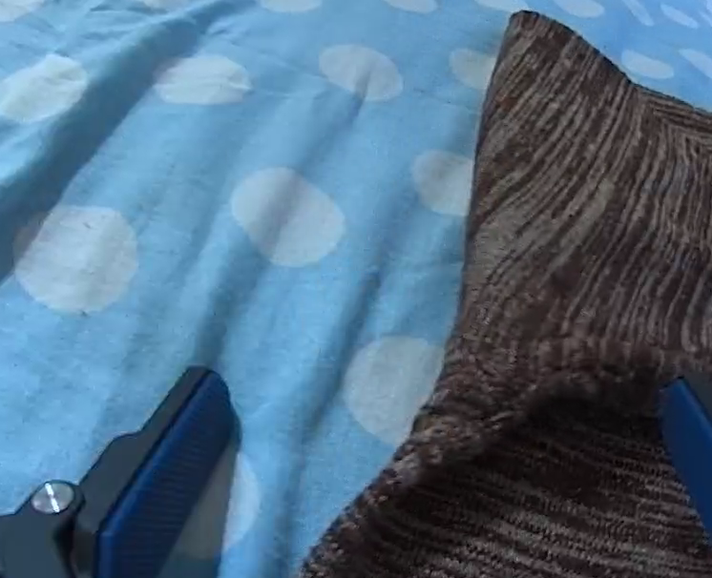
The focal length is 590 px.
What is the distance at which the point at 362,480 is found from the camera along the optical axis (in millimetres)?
117

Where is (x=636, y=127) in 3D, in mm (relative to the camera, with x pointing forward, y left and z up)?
(202, -109, 62)

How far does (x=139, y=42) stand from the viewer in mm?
164

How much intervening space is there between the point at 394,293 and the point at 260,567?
76 millimetres

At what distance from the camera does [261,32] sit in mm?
194

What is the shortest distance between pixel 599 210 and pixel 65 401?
155 mm

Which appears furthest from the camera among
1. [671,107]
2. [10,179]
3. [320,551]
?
[671,107]

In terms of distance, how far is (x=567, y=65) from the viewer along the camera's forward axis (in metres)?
0.211

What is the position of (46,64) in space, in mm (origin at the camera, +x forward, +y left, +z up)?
(146, 94, 62)

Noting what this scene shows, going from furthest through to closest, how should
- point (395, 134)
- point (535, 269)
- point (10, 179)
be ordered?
point (395, 134) → point (535, 269) → point (10, 179)

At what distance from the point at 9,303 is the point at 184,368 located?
0.140ft

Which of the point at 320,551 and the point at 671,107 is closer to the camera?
the point at 320,551

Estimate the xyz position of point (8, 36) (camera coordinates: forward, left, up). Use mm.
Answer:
(148, 113, 74)

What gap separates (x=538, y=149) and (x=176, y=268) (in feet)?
0.396

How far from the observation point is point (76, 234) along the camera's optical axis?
12.8 cm

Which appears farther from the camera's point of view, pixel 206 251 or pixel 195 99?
pixel 195 99

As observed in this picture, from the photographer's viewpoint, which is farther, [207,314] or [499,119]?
[499,119]

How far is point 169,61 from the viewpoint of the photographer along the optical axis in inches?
6.71

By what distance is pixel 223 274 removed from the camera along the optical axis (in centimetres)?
13.5

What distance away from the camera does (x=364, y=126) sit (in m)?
0.180

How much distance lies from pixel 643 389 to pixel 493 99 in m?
0.116

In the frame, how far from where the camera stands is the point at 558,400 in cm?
13.0

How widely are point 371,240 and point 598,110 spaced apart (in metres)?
0.113
